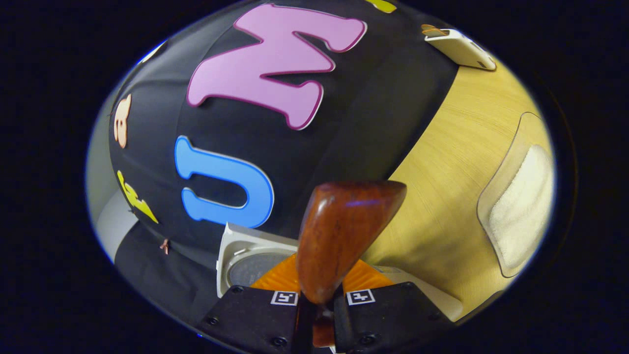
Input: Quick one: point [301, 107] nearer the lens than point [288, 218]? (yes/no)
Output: Yes
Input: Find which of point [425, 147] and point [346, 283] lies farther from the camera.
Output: point [425, 147]
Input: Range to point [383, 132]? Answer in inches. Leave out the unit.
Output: 14.0
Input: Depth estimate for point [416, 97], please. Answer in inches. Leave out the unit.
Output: 11.6
